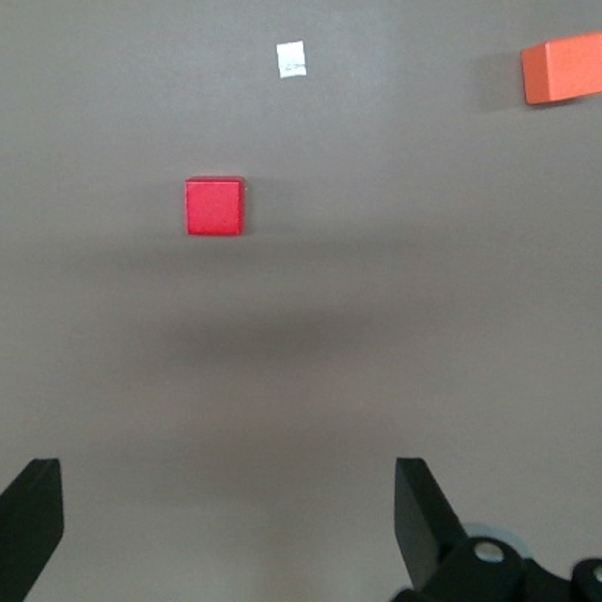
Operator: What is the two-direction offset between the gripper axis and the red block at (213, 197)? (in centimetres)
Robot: 3.6 cm left, 8.6 cm up
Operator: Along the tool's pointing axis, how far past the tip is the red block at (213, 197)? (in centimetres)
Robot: Roughly 34.1 cm
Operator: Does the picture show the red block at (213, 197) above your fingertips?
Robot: Yes
